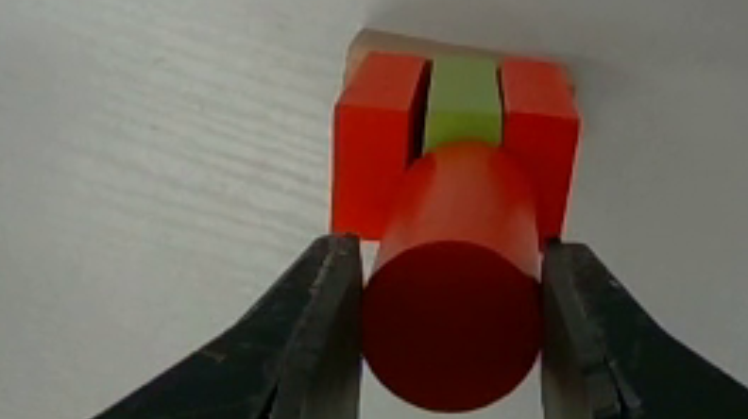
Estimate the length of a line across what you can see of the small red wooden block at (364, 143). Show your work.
Actual size ≈ 1.4 cm
Edges: (335, 139), (417, 151)
Size in pixels = √((417 - 335)² + (151 - 139)²) = 83 px
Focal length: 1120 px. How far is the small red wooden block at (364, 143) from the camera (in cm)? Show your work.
Distance = focal length × actual size / size in pixels = 1120 × 1.4 / 83 = 18.9 cm
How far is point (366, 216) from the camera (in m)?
0.192
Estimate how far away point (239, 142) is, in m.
0.269
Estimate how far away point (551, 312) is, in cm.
12.4
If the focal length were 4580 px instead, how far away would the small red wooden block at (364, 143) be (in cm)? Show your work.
Distance = focal length × actual size / size in pixels = 4580 × 1.4 / 83 = 77.3 cm
